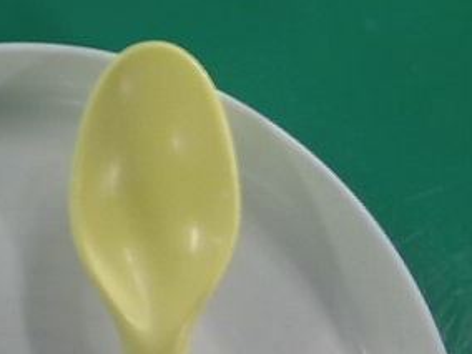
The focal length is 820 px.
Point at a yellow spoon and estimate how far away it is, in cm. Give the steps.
Location: (153, 181)
Opposite edges: (82, 257), (228, 257)
Apparent size = 228 - 82 = 146 px
Physical size ≈ 3.1 cm
Depth = focal length × physical size / apparent size = 820 × 3.1 / 146 = 17.4 cm
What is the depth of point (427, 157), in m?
0.200
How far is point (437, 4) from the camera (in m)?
0.205
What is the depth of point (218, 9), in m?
0.202
